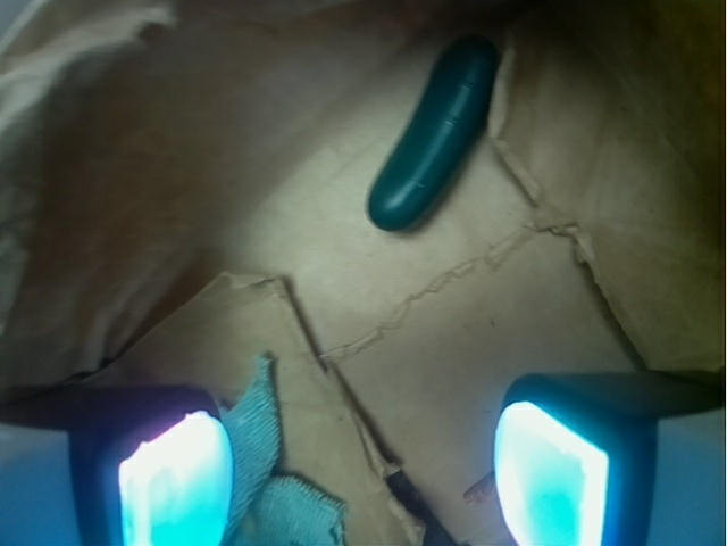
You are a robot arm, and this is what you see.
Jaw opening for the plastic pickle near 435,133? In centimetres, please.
Close to 2.3 centimetres.
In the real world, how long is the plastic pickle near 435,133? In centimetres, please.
Estimated 7.2 centimetres.
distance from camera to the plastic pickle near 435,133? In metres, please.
Depth: 0.125 metres.
